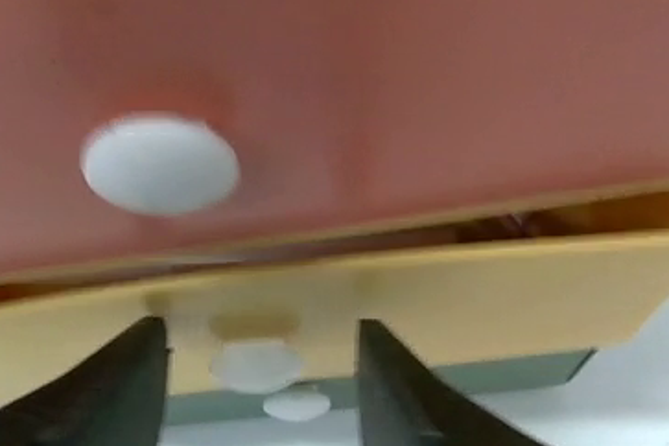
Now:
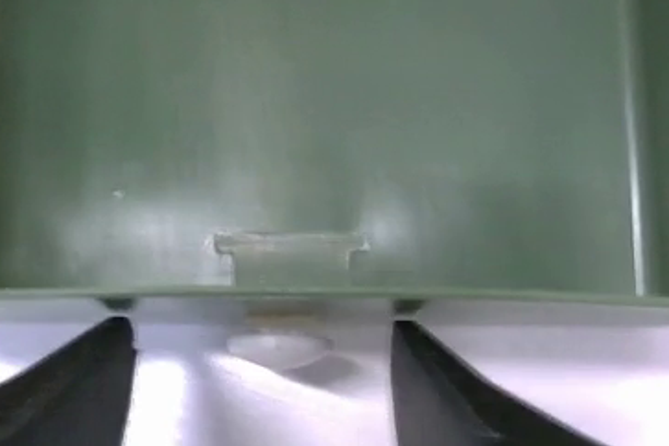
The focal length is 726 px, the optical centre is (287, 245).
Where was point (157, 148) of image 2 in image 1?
out of view
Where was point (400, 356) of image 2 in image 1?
on the gripper
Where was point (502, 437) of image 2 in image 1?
on the gripper
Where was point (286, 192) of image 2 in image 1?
out of view
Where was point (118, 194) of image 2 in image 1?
out of view
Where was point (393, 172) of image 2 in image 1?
out of view
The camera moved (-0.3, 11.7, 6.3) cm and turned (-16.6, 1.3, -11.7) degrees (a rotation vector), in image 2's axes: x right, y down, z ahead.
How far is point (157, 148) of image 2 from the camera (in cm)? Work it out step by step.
Same point in image 1: out of view, so can't triangulate
Estimated depth ≈ 19.5 cm
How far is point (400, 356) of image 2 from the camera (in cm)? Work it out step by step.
Same point in image 1: it moves with the camera, so can't triangulate
Estimated depth ≈ 14.1 cm
